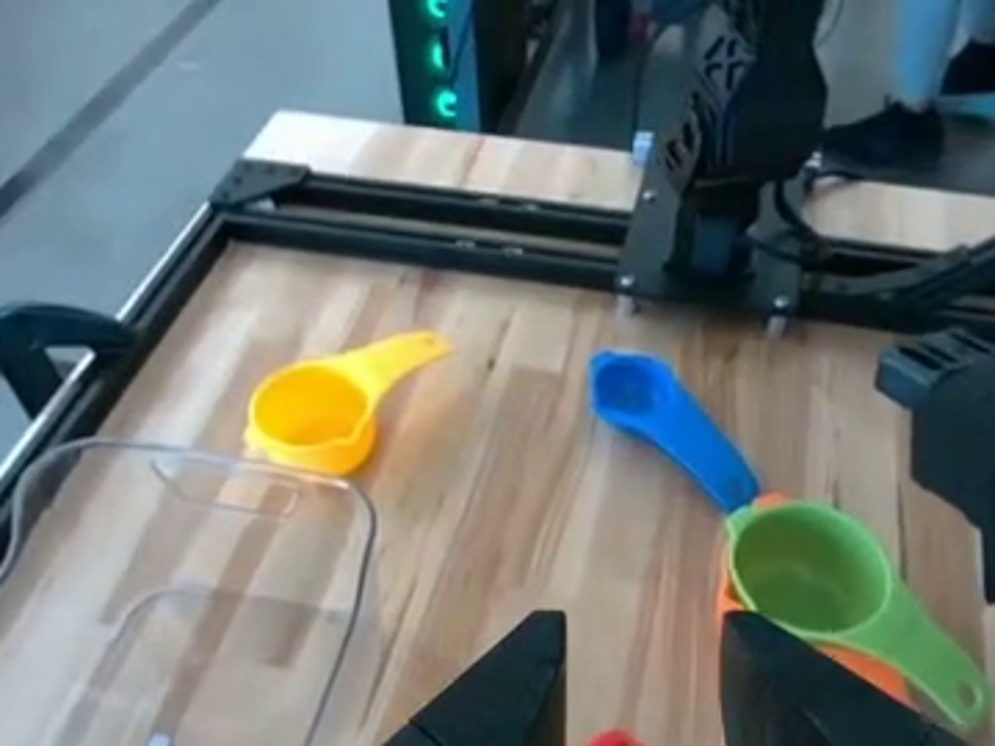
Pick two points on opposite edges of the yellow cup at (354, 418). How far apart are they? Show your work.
True span ~ 6.8 cm
Opposite edges: (336, 355), (366, 459)
Apparent span = sqrt((366 - 336)**2 + (459 - 355)**2) = 108 px
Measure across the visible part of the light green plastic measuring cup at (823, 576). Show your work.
True span ~ 13.2 cm
Opposite edges: (728, 522), (971, 659)
Apparent span = sqrt((971 - 728)**2 + (659 - 522)**2) = 279 px
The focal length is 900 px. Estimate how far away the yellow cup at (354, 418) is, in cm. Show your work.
Depth = focal length * true span / apparent span = 900 * 6.8 / 108 = 56.7 cm
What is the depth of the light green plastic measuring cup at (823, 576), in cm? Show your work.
Depth = focal length * true span / apparent span = 900 * 13.2 / 279 = 42.6 cm
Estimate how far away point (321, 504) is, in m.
0.533
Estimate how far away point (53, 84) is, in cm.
261.1
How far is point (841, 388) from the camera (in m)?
0.602
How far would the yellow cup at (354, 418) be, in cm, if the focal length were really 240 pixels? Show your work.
Depth = focal length * true span / apparent span = 240 * 6.8 / 108 = 15.1 cm
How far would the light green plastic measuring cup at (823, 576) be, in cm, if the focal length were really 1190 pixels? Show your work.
Depth = focal length * true span / apparent span = 1190 * 13.2 / 279 = 56.3 cm
